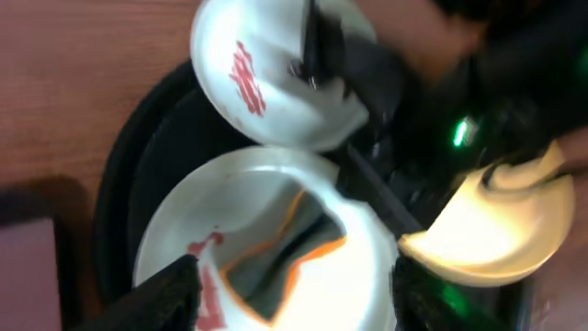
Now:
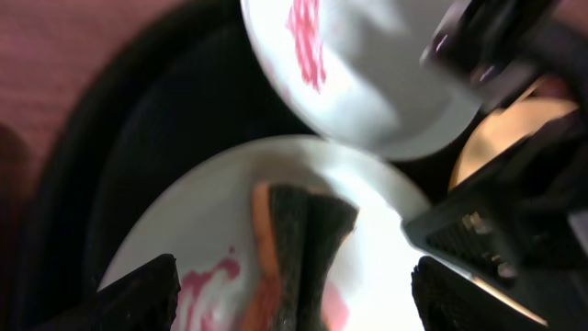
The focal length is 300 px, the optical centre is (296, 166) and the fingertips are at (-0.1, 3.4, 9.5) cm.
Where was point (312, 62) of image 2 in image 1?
[254, 97]
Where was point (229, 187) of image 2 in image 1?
[208, 187]
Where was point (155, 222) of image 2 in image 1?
[163, 214]
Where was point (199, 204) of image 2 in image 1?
[190, 200]
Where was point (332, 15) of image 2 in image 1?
[263, 63]
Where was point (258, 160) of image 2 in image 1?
[225, 167]
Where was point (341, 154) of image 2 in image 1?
[278, 154]
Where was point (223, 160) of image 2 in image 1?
[200, 170]
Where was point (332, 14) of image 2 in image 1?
[263, 62]
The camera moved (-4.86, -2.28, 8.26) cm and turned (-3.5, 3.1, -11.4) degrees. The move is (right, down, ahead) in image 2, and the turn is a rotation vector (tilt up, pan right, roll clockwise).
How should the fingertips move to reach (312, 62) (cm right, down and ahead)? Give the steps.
Same point in image 1: (254, 97)
Lens distortion: small
With the camera's turn undone = (254, 97) rotated by (3.5, -3.1, 11.4) degrees = (253, 68)
Shift in x = 253 - 312 = -59 px
Pixels from centre = 253 - 296 = -43 px
Depth = (focal length × move right - pixels from centre × move ahead) / shift = (300 × (-4.86) - (-43) × 8.26) / (-59) = (-1458 - (-355.18)) / (-59) = -1102.82 / (-59) = 18.7 cm
Right of the camera = (x - centre x) × depth / focal length = (312 - 296) × 18.7 / 300 = 1.0 cm
Down from the camera = (y - centre y) × depth / focal length = (62 - 166) × 18.7 / 300 = -6.5 cm
Offset = (right, down, depth) - fingertips = (1.0, -6.5, 18.7) - (-0.1, 3.4, 9.5) = (1.1, -9.9, 9.2) cm
Between the fingers? no
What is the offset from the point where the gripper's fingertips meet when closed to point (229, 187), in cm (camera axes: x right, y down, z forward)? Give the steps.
Same point in image 1: (208, 187)
Lens distortion: small
With the camera's turn undone = (208, 187) rotated by (3.5, -3.1, 11.4) degrees = (190, 149)
Shift in x = 190 - 229 = -39 px
Pixels from centre = 190 - 296 = -106 px
Depth = (focal length × move right - pixels from centre × move ahead) / shift = (300 × (-4.86) - (-106) × 8.26) / (-39) = (-1458 - (-875.56)) / (-39) = -582.44 / (-39) = 14.9 cm
Right of the camera = (x - centre x) × depth / focal length = (229 - 296) × 14.9 / 300 = -3.3 cm
Down from the camera = (y - centre y) × depth / focal length = (187 - 166) × 14.9 / 300 = 1.0 cm
Offset = (right, down, depth) - fingertips = (-3.3, 1.0, 14.9) - (-0.1, 3.4, 9.5) = (-3.2, -2.4, 5.4) cm
Between the fingers? no
